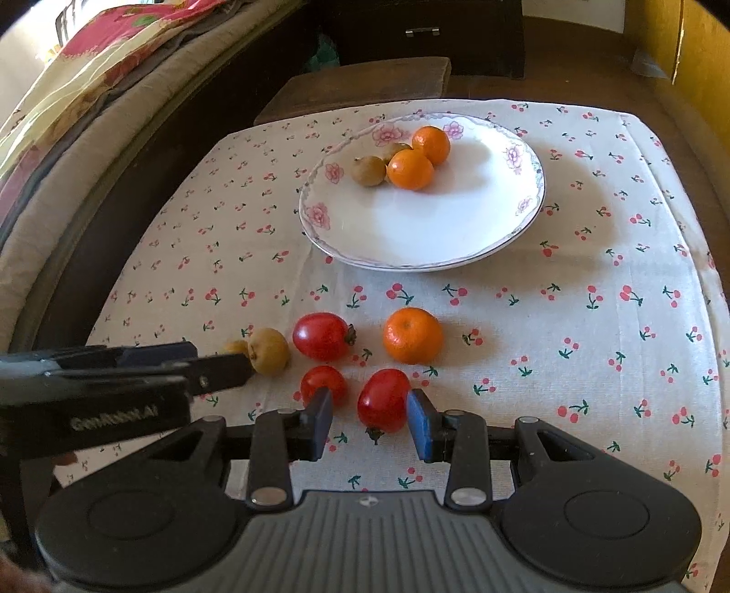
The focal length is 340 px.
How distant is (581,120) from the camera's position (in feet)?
0.862

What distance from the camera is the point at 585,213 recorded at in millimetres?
216

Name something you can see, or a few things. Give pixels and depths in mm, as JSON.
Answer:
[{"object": "plate", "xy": [521, 225], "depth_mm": 185}, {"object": "red tomato", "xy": [383, 406], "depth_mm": 173}]

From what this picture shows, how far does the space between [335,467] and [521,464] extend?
13.5 cm

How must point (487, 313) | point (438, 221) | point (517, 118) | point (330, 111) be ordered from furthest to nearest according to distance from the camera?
point (330, 111) > point (517, 118) > point (438, 221) > point (487, 313)

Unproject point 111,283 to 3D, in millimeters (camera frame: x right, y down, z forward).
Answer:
(-324, -43, 338)

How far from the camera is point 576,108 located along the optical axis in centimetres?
26.9

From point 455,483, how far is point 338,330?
0.146m

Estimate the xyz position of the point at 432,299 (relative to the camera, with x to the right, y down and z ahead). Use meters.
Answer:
(0.042, -0.011, 0.218)

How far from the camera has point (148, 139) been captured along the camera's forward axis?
1.232 feet

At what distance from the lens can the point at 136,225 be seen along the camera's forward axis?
0.368 meters

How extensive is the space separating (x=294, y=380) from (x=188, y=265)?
0.589ft

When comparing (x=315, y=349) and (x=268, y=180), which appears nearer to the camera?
(x=315, y=349)

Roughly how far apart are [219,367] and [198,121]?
1.574 feet

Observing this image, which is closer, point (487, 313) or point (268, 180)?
point (487, 313)

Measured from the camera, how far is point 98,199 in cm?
32.0

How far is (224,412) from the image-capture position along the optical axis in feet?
0.715

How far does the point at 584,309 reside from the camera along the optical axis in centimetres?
18.5
